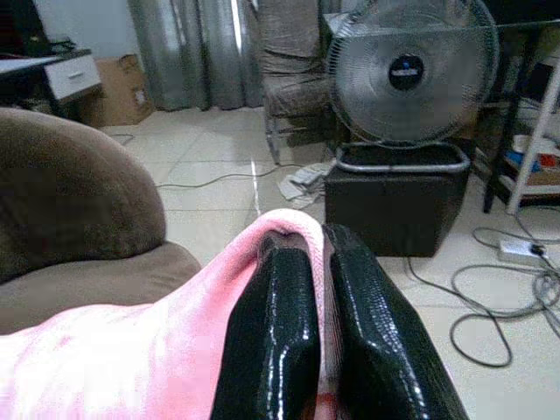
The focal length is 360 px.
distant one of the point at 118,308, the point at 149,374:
the point at 118,308
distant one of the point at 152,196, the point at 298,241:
the point at 152,196
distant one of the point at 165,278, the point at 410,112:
the point at 410,112
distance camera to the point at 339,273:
7.3 cm
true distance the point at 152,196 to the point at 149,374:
68.2 cm
